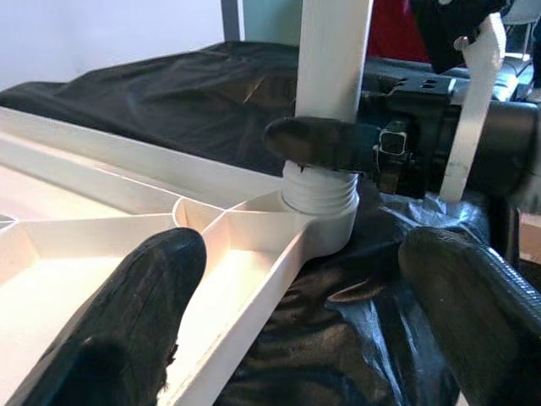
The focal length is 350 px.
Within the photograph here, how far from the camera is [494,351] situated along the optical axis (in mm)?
66

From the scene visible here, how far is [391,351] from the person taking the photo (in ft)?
0.505

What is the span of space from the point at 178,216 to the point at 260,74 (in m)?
0.383

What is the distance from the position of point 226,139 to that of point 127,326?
314mm

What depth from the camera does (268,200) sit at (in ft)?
0.726

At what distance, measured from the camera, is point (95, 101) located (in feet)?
1.492

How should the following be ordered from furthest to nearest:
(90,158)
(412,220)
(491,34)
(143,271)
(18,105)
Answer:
(18,105)
(90,158)
(412,220)
(491,34)
(143,271)

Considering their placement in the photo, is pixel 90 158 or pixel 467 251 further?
pixel 90 158

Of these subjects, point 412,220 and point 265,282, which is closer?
point 265,282

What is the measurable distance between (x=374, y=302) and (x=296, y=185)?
78 millimetres

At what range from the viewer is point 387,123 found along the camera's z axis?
17.7cm

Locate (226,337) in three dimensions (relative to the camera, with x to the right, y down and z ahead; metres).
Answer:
(-0.018, 0.054, 0.138)

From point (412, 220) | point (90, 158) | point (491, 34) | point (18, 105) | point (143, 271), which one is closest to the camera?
point (143, 271)

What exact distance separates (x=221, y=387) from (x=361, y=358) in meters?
0.061

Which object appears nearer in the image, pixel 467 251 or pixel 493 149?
pixel 467 251

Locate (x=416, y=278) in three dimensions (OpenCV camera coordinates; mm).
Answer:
(39, 21, 95)

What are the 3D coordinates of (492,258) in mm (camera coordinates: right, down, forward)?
(46, 12, 72)

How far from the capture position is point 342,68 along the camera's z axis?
0.178 m

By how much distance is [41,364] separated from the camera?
0.056 metres

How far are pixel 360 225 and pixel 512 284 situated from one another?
0.172 meters

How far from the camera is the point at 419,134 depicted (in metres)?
0.171

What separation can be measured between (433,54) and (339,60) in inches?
1.72

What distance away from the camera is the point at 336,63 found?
176 mm
